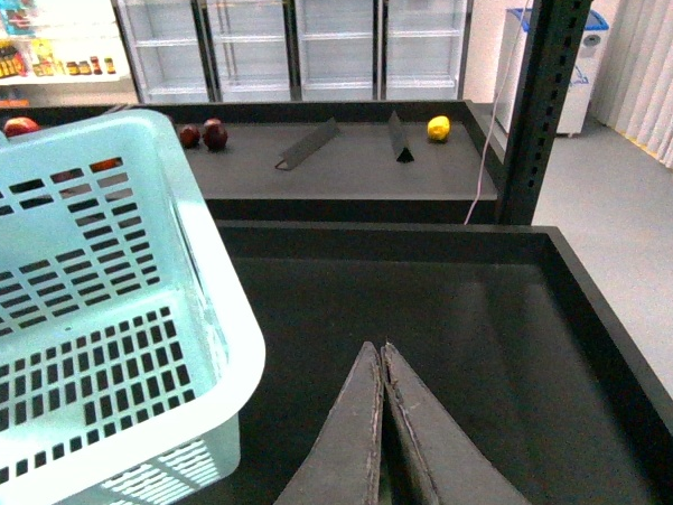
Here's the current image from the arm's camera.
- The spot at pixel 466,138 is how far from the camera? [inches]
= 54.2
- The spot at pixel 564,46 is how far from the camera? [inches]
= 25.5
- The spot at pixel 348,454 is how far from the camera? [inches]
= 2.6
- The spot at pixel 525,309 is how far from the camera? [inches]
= 28.5
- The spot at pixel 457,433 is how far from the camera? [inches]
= 2.8
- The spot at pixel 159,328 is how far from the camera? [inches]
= 17.8
